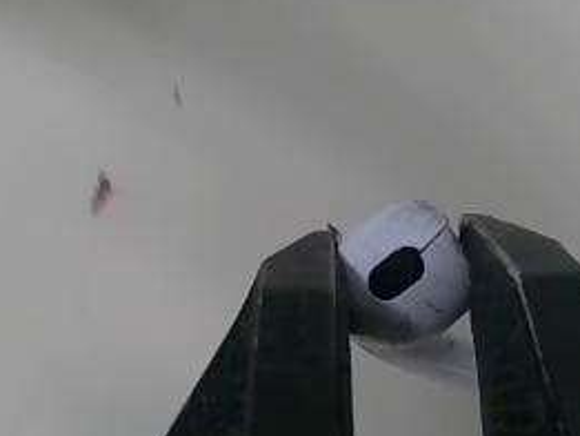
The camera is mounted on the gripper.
What's the depth of the point at x=294, y=310 in this frame in metres?
0.079 metres.
Kindly provide the distance between the point at x=196, y=10 and the point at x=321, y=316. Give it in metres.
0.114 metres.
Of the point at x=196, y=10 and the point at x=334, y=334, which one is farther from the camera?
The point at x=196, y=10.
For this image, determine the depth of the point at x=152, y=10. Give it in metres.
0.178 metres.
As seen in the photo, which lies farther from the camera: the point at x=16, y=10 or the point at x=527, y=388?
The point at x=16, y=10.
How much is the distance from the point at x=294, y=310 to the point at x=16, y=10 in metres?
0.126 metres.
